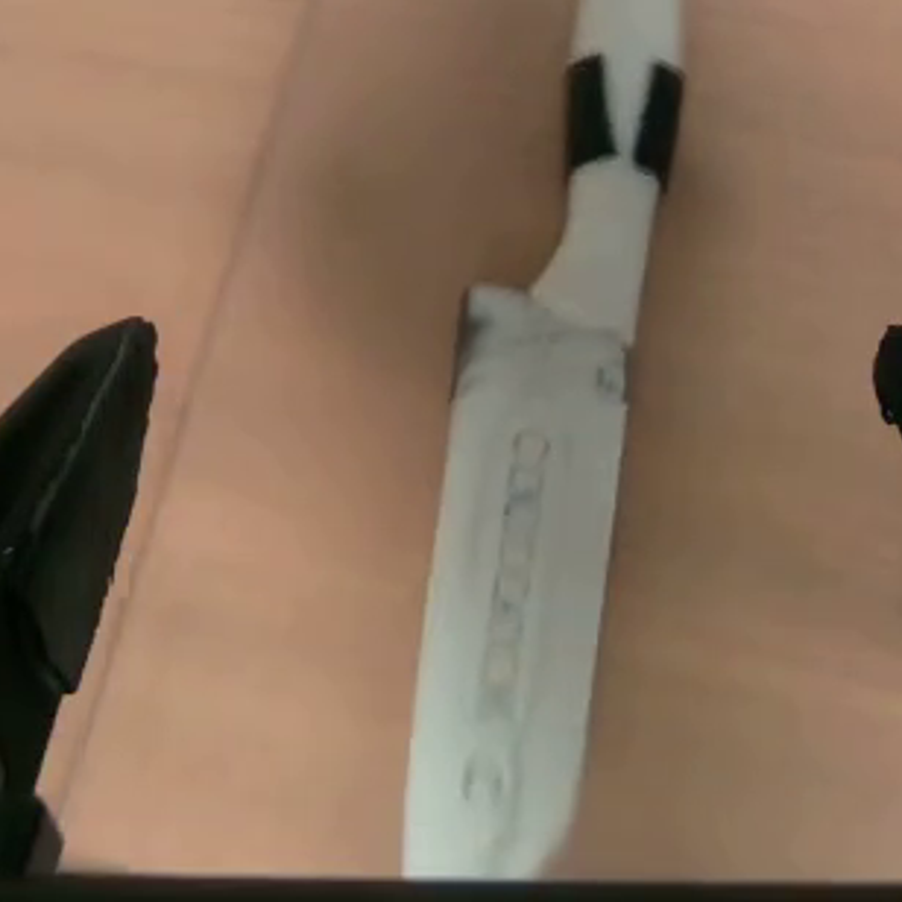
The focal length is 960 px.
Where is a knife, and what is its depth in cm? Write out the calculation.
Pixel: (531, 552)
Edges: (456, 387), (624, 411)
Size in the image = √((624 - 456)² + (411 - 387)²) = 170 px
Real size ≈ 4.6 cm
Depth = focal length × real size / size in the image = 960 × 4.6 / 170 = 26.0 cm
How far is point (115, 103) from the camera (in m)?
0.303
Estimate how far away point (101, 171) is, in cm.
29.6
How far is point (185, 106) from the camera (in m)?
0.302
